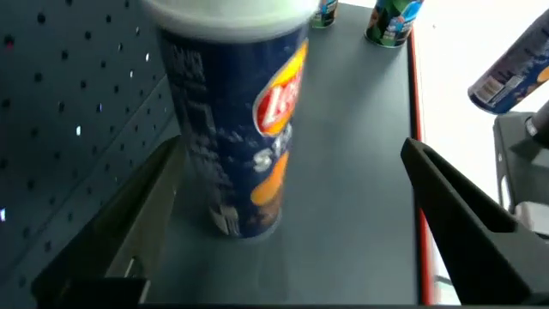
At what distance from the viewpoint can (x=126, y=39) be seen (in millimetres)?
260

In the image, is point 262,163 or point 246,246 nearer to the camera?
point 262,163

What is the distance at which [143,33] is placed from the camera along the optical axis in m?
0.28

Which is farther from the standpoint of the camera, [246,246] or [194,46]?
[246,246]

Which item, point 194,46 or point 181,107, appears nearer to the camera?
point 194,46

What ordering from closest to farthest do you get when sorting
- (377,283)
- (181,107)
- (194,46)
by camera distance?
1. (194,46)
2. (181,107)
3. (377,283)

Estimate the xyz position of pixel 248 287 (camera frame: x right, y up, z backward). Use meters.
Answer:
(-0.021, -0.109, -0.241)

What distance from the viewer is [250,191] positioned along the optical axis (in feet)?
0.61

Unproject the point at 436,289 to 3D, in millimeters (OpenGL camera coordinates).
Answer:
(140, -111, -240)

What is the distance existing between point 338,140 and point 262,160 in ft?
0.65

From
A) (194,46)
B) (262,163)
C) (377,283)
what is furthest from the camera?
(377,283)

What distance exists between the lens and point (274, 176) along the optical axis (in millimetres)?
185

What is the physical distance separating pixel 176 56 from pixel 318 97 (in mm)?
298

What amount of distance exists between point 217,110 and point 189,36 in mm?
35

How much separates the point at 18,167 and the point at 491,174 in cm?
64.7

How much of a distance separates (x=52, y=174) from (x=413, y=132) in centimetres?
37.0

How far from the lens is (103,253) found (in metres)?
0.07

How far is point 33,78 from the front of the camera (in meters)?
0.19

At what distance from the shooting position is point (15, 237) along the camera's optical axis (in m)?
0.20

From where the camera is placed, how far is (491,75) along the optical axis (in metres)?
0.41

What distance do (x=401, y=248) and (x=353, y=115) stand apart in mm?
175

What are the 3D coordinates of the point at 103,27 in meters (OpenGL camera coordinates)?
(-0.141, 0.111, -0.232)

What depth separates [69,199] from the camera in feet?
0.76
